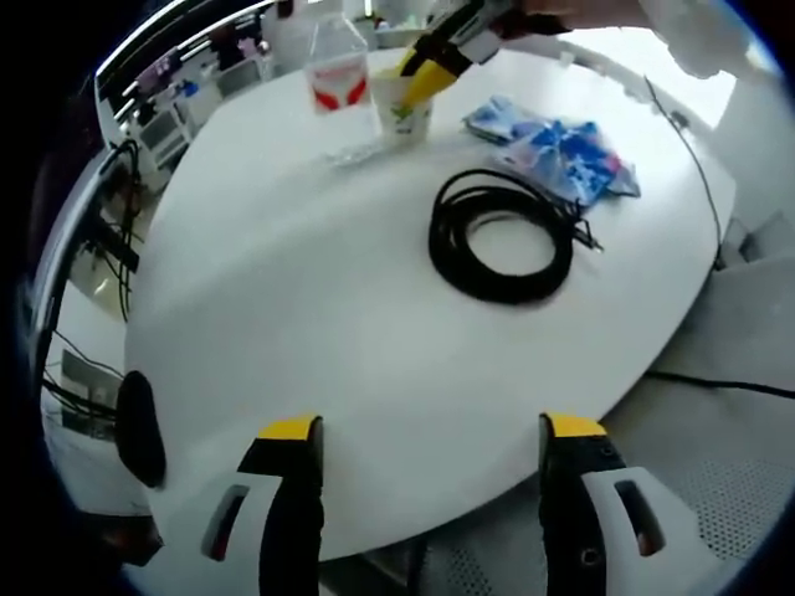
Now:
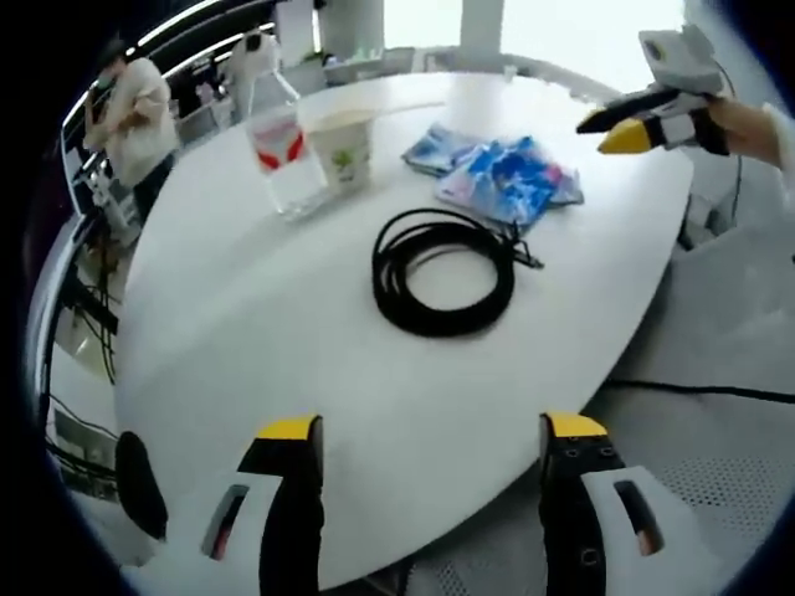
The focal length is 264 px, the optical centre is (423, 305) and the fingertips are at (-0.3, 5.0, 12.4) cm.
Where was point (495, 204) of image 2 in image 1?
[556, 180]
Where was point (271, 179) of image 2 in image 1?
[326, 121]
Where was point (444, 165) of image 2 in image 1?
[505, 134]
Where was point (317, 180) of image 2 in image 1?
[372, 130]
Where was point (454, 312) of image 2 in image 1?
[512, 277]
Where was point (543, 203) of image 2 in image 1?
[601, 188]
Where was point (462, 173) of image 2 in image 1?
[525, 144]
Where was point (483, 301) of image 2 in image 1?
[541, 272]
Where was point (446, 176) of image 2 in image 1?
[507, 145]
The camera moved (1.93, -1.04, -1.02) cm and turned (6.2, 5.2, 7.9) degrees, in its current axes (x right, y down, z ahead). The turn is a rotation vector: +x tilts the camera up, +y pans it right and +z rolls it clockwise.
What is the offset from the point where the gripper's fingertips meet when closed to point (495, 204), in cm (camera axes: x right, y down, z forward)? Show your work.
Same point in image 1: (556, 180)
Lens distortion: too large to triangulate
Depth by eye ≈ 21.8 cm
Right of the camera ≈ 6.4 cm
Down from the camera ≈ -9.1 cm
From the fingertips = (right, down, depth) − fingertips = (6.4, -9.1, 21.8) − (-0.3, 5.0, 12.4) = (6.7, -14.1, 9.4) cm
If I closed now, would that point be between the fingertips? no
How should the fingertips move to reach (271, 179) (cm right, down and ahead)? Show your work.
Same point in image 1: (326, 121)
Lens distortion: too large to triangulate
Depth by eye ≈ 19.5 cm
Right of the camera ≈ -14.1 cm
Down from the camera ≈ -11.8 cm
From the fingertips = (right, down, depth) − fingertips = (-14.1, -11.8, 19.5) − (-0.3, 5.0, 12.4) = (-13.8, -16.8, 7.1) cm
If I closed now, would that point be between the fingertips? no
